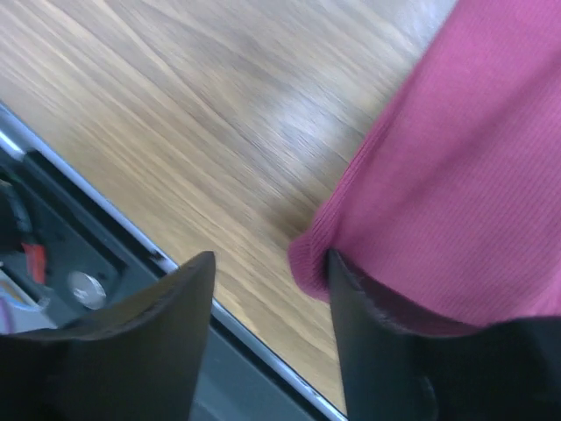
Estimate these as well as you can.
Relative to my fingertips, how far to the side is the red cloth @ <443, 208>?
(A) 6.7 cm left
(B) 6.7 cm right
B
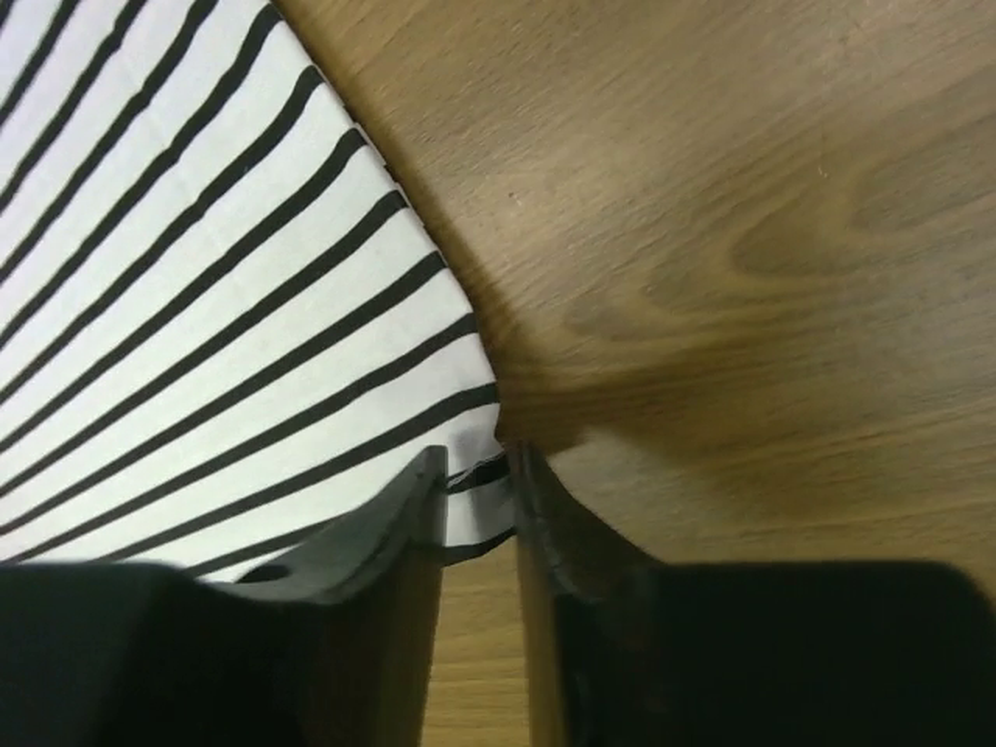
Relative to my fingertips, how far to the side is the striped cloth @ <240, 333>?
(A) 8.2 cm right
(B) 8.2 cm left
B
